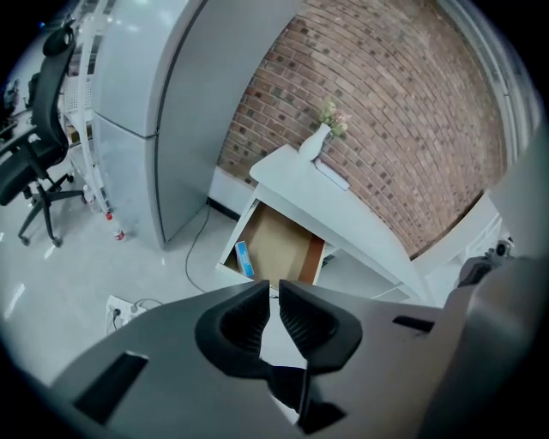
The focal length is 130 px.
1. Which of these is closer to the viewer: the spot at pixel 223,143 or the vase?
vase
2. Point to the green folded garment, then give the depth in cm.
not in view
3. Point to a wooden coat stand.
no wooden coat stand in this image
